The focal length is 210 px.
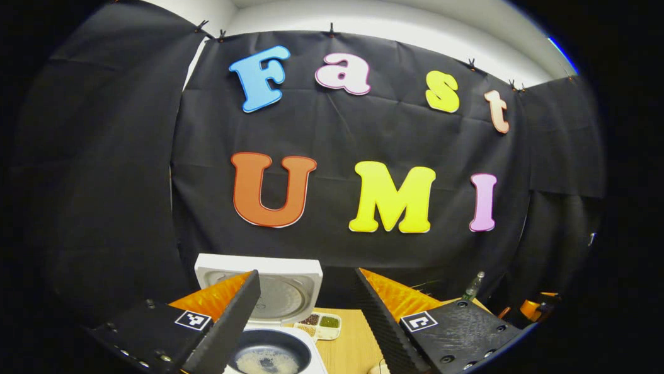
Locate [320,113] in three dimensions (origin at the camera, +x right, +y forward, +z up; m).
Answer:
(-0.039, 0.706, 0.313)

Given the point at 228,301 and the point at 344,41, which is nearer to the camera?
the point at 228,301

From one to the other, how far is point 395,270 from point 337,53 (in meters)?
1.050

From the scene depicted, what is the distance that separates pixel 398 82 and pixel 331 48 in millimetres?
335

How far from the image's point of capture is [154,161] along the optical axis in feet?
1.592

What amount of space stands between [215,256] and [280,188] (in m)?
0.440

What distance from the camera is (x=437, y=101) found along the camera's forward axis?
2.309ft

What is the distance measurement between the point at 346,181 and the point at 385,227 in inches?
9.91

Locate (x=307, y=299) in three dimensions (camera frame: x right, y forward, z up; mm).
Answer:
(-44, 337, -251)

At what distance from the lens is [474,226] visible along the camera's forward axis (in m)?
0.726

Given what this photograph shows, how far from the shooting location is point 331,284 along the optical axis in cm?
71.1

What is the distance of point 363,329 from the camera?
1.696 ft

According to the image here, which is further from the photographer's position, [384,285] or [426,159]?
[426,159]

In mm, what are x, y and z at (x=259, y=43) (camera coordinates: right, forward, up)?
(-308, 640, 738)

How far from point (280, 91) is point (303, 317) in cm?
83.0

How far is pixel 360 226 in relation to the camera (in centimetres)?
73.0

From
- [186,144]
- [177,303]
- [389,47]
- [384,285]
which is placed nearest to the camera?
[177,303]

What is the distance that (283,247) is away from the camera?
0.695 metres

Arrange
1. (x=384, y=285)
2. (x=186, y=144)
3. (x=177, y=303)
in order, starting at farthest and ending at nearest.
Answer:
(x=186, y=144) > (x=384, y=285) > (x=177, y=303)

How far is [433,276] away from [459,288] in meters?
0.252

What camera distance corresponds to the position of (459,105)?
27.90 inches

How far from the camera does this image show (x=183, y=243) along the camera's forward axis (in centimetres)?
61.9
